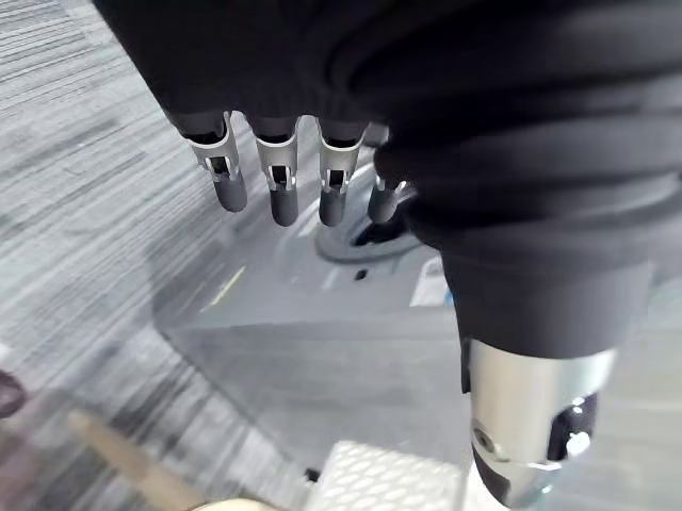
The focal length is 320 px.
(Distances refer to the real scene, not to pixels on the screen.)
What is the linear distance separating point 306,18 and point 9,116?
69.1 centimetres

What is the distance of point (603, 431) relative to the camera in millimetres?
331

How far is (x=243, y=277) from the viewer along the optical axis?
2.082ft

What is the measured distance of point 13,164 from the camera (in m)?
0.483

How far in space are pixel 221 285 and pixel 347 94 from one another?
2.147 ft

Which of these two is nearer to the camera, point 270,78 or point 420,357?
point 270,78

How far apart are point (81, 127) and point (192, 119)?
0.624 meters

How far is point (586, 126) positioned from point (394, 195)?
0.116m

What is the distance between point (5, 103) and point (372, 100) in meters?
0.708

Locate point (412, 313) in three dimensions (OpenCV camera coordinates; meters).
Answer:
(0.061, 0.045, 0.306)

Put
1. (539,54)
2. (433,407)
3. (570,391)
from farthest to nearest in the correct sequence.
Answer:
(433,407) > (570,391) > (539,54)

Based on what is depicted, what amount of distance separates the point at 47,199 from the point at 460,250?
67.6 centimetres

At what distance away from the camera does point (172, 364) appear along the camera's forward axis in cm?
60.4

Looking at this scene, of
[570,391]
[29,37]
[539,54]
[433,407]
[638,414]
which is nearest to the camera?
[539,54]

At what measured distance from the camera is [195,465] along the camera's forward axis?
1.988 feet

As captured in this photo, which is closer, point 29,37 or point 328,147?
point 328,147

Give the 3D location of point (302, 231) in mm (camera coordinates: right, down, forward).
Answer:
(-95, -71, 651)

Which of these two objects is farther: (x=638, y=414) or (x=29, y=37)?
(x=29, y=37)

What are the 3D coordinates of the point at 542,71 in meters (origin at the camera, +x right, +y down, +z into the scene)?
(0.027, -0.027, 0.044)

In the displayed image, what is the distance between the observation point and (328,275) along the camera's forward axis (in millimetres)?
450

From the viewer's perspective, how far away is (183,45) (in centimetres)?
7.3

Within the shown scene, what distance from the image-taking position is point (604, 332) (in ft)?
0.198

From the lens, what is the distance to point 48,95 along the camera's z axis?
52.3cm
